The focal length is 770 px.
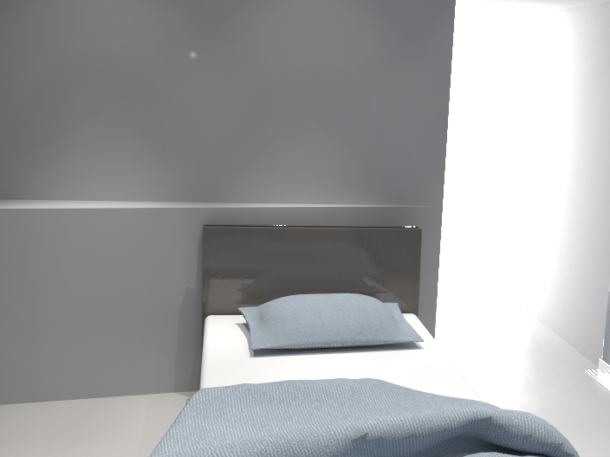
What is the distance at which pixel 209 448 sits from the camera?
2.13m

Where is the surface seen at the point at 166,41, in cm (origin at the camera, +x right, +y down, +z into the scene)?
(-64, -87, 357)

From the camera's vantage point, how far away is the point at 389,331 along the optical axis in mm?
3201

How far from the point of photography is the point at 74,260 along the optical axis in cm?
354

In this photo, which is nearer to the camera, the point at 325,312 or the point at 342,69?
the point at 325,312

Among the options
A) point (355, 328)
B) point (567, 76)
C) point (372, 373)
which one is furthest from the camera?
point (567, 76)

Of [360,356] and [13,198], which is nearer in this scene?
[360,356]

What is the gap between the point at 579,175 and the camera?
4420mm

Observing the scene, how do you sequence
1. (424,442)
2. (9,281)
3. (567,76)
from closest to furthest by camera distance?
(424,442), (9,281), (567,76)

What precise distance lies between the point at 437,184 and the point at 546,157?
1386mm

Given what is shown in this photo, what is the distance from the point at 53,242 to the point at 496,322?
281cm

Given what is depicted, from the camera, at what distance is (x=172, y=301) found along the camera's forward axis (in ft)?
12.0

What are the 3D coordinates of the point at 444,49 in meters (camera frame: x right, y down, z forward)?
(0.69, -0.88, 3.71)

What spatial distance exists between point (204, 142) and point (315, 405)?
160 cm

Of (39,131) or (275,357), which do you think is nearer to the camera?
(275,357)

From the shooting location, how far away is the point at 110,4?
352cm

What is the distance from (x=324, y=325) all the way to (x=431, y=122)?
1241 millimetres

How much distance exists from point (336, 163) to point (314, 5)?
0.76 metres

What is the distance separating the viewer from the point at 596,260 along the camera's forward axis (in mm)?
4216

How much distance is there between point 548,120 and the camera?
4842mm

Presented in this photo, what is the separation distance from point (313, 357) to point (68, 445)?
1.07 m

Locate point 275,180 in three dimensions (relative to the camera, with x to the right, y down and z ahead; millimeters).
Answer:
(-145, -235, 3760)

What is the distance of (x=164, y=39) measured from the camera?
11.7 feet
